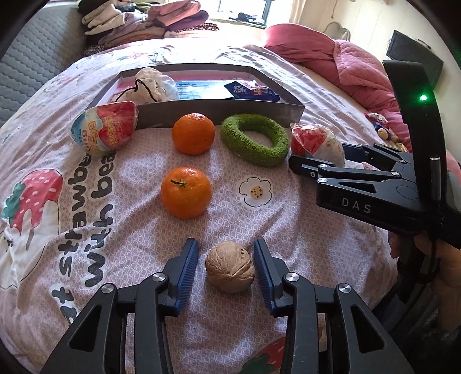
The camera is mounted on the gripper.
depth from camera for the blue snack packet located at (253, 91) approximately 0.224 m
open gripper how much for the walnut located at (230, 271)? approximately 0.027 m
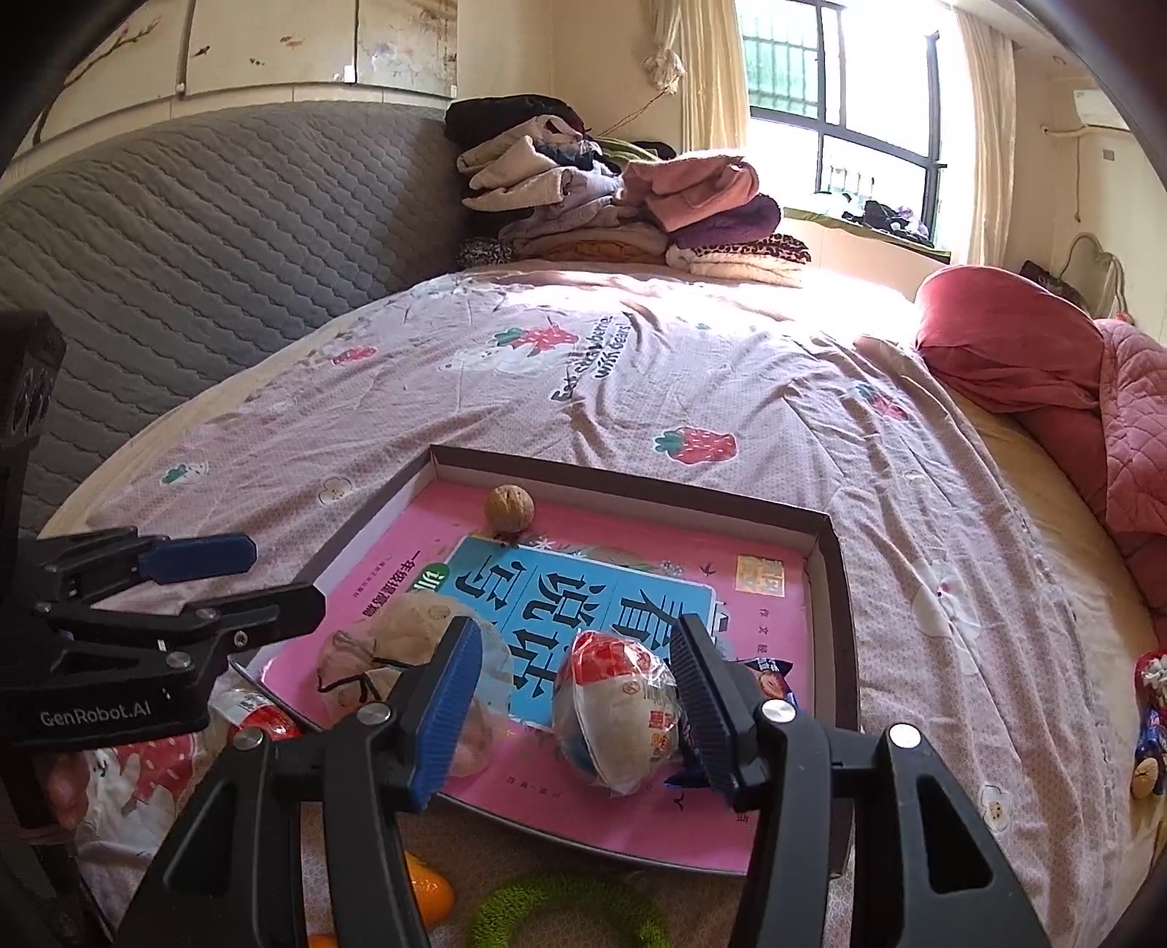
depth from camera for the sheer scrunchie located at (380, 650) approximately 0.178 m
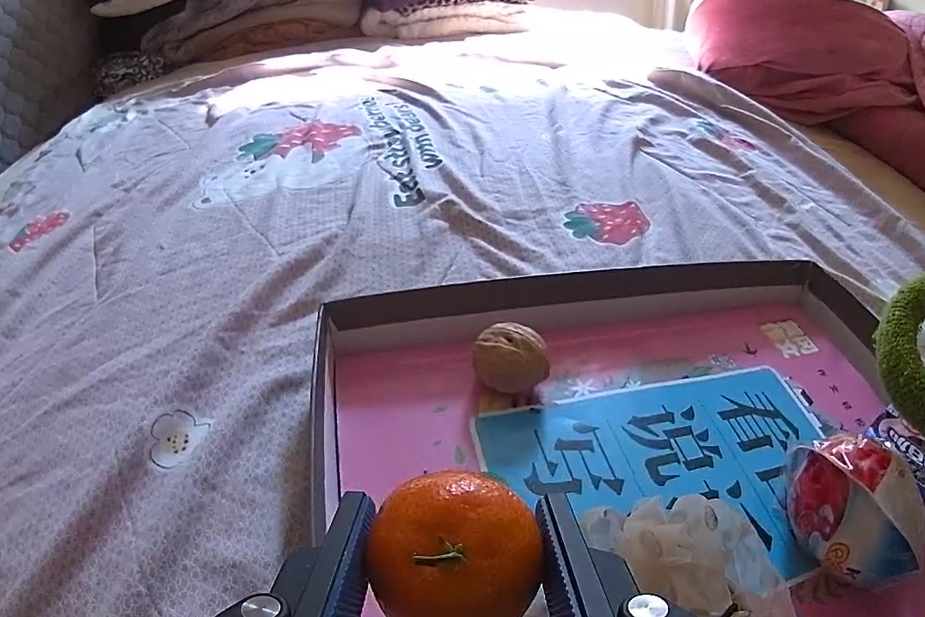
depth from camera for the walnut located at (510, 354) approximately 0.228 m
